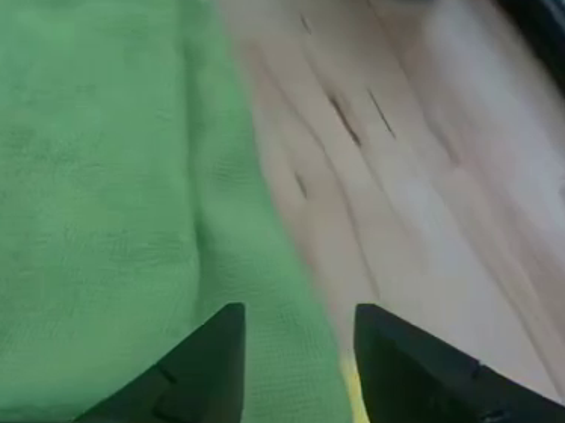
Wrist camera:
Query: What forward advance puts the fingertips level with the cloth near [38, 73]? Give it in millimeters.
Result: About 97 mm along the axis.
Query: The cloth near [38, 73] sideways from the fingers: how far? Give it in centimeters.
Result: That's 9.2 cm to the left.
